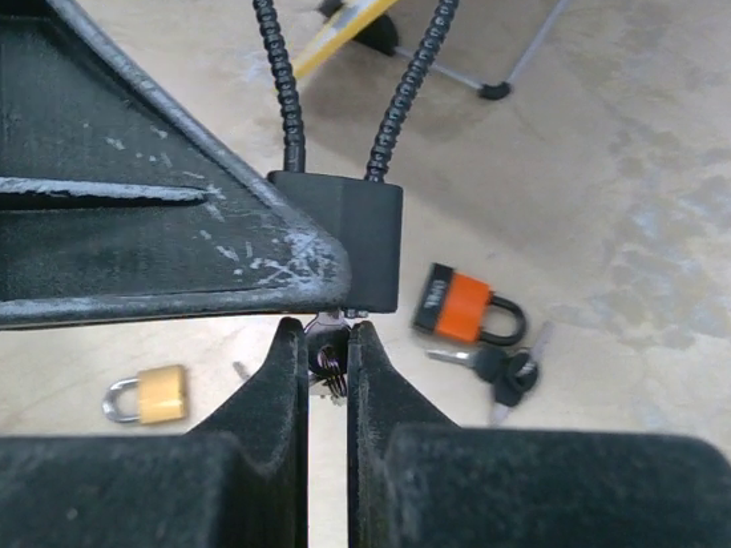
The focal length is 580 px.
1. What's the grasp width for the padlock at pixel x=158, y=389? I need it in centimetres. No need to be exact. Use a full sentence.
Edge to edge, the padlock at pixel x=158, y=389 spans 4 centimetres.
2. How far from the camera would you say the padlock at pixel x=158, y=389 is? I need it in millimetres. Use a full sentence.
The distance from the camera to the padlock at pixel x=158, y=389 is 386 millimetres.
